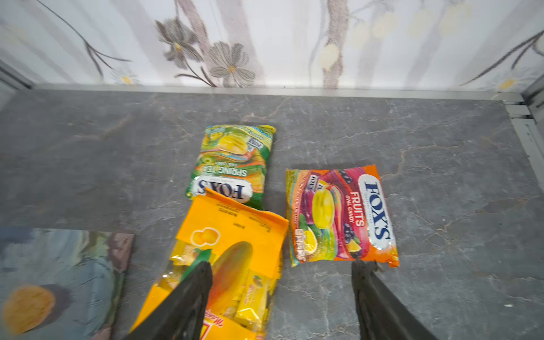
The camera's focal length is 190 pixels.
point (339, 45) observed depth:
35.3 centimetres
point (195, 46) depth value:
38.7 centimetres
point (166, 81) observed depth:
47.0 centimetres
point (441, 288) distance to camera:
24.6 centimetres
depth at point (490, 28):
30.3 centimetres
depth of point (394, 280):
25.4 centimetres
